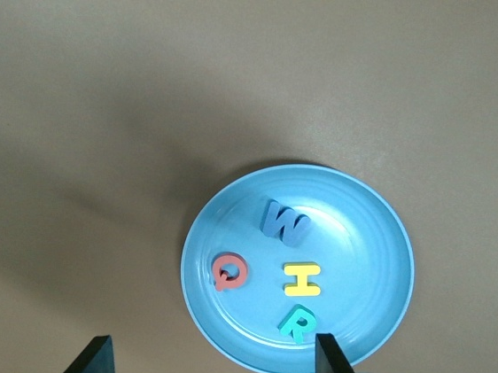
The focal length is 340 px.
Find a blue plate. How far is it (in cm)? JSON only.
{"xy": [254, 306], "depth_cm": 32.4}
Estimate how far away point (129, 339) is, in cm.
34.8
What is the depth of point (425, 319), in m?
0.32
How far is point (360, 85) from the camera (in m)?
0.28
